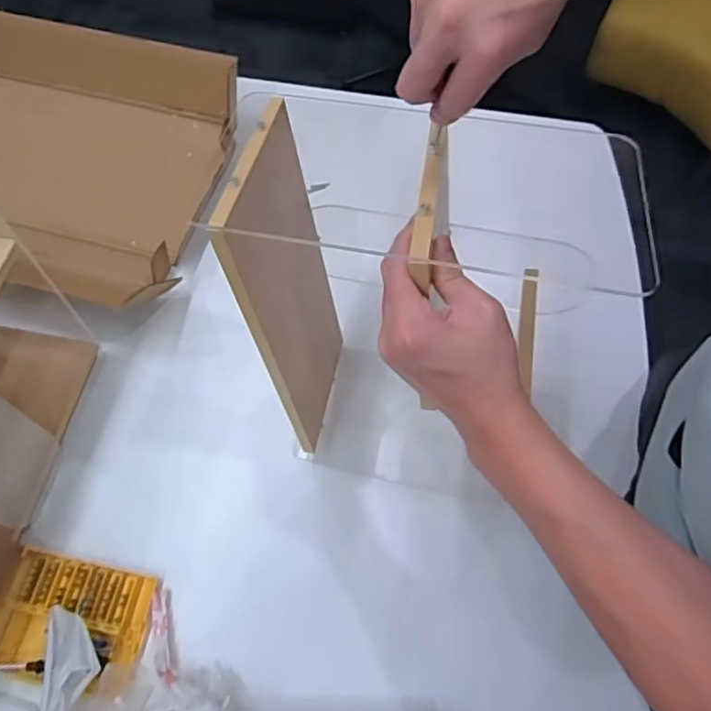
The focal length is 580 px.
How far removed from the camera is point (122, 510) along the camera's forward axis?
0.655m

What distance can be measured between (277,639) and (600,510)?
1.327 ft

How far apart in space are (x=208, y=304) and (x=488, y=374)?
490mm

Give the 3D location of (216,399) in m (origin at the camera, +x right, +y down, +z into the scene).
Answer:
(-0.174, 0.053, 0.725)

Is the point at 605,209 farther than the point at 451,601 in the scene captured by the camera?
Yes

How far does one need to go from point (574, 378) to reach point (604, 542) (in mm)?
419

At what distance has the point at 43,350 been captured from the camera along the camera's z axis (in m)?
0.690

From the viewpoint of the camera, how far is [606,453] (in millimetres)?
710

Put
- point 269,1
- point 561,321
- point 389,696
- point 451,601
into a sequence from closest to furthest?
point 389,696 < point 451,601 < point 561,321 < point 269,1

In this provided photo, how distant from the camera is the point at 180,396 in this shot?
722 millimetres

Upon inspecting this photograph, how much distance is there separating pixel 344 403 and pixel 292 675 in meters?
0.297

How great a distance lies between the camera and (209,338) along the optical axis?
0.759 meters

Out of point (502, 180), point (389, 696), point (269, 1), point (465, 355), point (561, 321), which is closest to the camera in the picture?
point (465, 355)

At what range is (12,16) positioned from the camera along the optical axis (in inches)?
32.19

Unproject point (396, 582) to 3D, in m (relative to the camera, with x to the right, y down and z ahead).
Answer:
(0.042, 0.246, 0.679)

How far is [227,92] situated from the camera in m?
0.834

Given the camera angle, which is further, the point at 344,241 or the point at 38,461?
the point at 344,241

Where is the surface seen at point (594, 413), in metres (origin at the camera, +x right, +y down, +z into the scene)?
(0.279, 0.065, 0.725)

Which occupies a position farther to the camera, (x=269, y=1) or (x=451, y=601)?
(x=269, y=1)

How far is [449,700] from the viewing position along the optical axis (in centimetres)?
62.7

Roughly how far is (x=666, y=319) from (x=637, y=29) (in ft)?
2.864

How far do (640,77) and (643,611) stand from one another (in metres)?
1.845

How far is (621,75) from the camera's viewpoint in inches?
68.59
